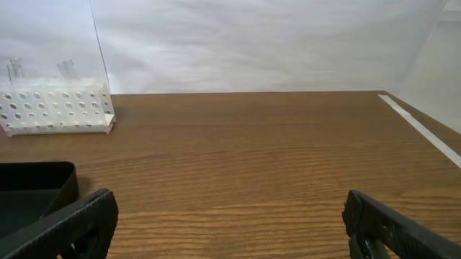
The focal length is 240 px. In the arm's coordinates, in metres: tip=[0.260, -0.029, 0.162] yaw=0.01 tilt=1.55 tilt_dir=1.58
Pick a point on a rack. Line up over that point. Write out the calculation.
Rack: at (58, 108)
Spot straight below the gripper: below the picture
Gap right in the picture ~ -0.308 m
Gap up in the picture ~ 0.307 m
Picture right, in the arm's axes = (cos(yaw), sin(yaw)) = (cos(0.01), sin(0.01)) = (1.000, 0.010)
Picture up, in the arm's axes = (-sin(yaw), cos(yaw)) = (-0.010, 1.000)
Move = gap right * picture right + gap up * picture up = -0.308 * (1.000, 0.010) + 0.307 * (-0.010, 1.000) = (-0.311, 0.304) m
Goal = tip + move = (0.260, -0.029) + (-0.311, 0.304) = (-0.051, 0.275) m
Distance to move = sqrt((-0.311)**2 + 0.304**2) = 0.435 m
Lined up before the move (within 0.02 m)? 0.435 >= 0.02, so no
